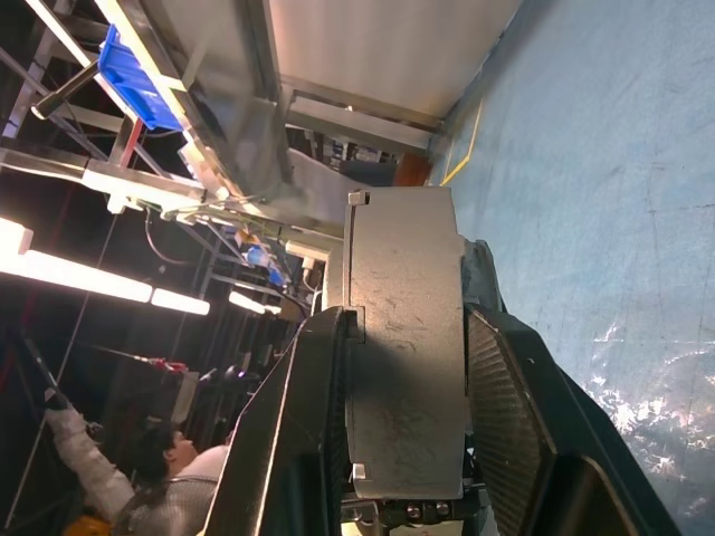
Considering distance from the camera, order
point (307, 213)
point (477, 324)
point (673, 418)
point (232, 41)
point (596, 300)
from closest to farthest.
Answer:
point (477, 324)
point (673, 418)
point (596, 300)
point (232, 41)
point (307, 213)

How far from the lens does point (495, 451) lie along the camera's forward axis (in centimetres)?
7.5

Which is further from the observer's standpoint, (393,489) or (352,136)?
(352,136)

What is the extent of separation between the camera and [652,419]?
19.8 cm

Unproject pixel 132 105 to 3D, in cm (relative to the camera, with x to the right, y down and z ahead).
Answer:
(-32.5, -24.6, 65.3)

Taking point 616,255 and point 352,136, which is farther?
point 352,136

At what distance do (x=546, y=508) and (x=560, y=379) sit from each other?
0.062ft

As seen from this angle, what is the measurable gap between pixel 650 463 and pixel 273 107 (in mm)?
930

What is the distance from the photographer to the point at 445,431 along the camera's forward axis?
0.09 meters

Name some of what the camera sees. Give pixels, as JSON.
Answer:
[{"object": "person", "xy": [146, 470]}]

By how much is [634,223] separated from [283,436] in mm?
261

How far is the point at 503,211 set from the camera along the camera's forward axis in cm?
47.4

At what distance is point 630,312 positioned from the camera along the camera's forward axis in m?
0.23

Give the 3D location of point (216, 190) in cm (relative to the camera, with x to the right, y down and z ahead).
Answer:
(-27.7, -16.5, 91.1)

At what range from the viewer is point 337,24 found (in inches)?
29.97

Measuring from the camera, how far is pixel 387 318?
93 mm

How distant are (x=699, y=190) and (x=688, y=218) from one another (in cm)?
1.4

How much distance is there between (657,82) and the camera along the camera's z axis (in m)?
0.27
